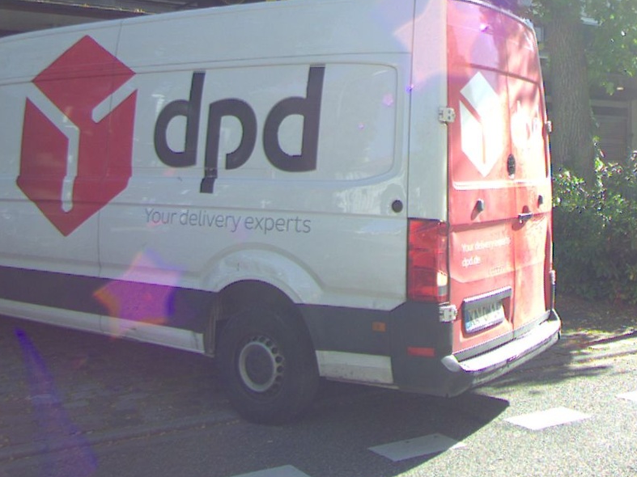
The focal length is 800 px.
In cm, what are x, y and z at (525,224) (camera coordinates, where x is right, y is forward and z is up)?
(137, 528, 10)

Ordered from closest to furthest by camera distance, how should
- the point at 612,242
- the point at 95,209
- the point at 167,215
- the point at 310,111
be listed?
the point at 310,111 → the point at 167,215 → the point at 95,209 → the point at 612,242

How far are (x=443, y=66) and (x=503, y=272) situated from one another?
53.4 inches

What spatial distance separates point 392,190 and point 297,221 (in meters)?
0.62

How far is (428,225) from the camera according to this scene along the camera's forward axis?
4.30 meters

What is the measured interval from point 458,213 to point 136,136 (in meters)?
2.32

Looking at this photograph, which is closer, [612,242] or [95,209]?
[95,209]

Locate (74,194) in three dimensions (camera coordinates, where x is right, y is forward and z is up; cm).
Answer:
(-175, 576, 31)

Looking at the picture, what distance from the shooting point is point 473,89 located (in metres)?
4.61

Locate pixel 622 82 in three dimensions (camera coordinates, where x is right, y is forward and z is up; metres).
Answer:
(8.08, 20.78, 3.98)

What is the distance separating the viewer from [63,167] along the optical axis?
591 centimetres

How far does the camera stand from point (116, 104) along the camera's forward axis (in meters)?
5.60

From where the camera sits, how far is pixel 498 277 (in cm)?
494

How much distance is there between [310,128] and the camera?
15.2 feet

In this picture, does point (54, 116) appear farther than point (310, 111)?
Yes

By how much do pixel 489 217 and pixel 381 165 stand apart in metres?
0.83

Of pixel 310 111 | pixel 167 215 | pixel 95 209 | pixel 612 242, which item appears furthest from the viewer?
pixel 612 242

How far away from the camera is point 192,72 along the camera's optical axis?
5.10 m

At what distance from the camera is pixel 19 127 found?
615 centimetres

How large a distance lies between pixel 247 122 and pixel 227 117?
0.19 m

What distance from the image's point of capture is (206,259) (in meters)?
5.14

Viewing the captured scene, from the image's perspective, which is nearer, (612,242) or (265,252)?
(265,252)

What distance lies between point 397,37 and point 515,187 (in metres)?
1.37
